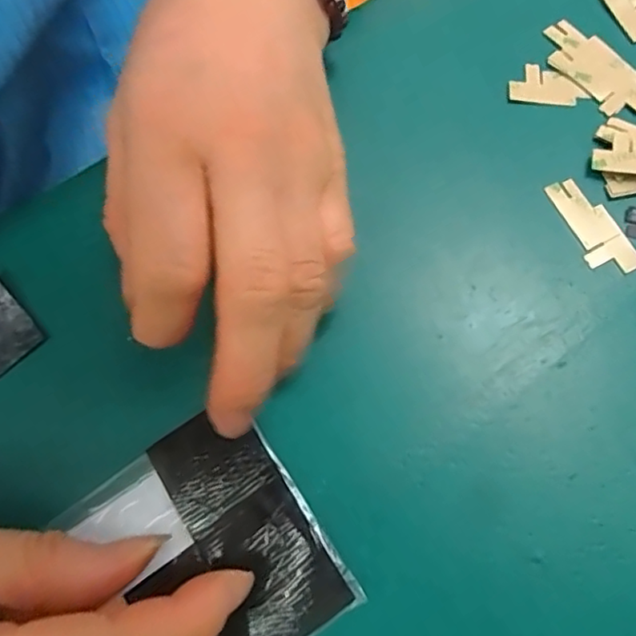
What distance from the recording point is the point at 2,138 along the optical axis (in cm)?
25.3

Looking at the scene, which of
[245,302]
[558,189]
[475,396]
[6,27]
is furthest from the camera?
[475,396]

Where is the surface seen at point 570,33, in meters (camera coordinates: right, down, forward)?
(0.102, -0.115, 0.225)

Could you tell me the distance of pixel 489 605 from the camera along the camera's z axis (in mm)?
472

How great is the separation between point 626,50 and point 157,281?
204 millimetres

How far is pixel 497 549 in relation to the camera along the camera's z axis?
480mm

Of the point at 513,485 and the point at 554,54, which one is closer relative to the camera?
the point at 554,54

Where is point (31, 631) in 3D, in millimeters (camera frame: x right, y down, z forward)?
(-59, 65, 140)

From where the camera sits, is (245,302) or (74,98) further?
(74,98)

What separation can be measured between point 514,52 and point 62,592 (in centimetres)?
23.3

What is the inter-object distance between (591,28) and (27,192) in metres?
0.248

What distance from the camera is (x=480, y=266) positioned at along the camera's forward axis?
44.0cm

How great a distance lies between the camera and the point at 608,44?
22.6 centimetres

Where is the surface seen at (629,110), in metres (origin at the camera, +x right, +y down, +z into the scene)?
(0.120, -0.080, 0.216)

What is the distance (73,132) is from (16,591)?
0.186 meters

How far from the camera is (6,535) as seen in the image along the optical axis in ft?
0.554

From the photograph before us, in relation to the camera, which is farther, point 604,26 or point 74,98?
point 74,98

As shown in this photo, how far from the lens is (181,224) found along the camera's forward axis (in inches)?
5.95

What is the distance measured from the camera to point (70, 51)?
0.250m

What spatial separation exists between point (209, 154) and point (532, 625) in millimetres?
444

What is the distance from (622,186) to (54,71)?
0.232 metres

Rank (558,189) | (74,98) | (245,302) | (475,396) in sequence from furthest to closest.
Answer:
(475,396) → (74,98) → (558,189) → (245,302)

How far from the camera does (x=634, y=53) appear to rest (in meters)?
0.223
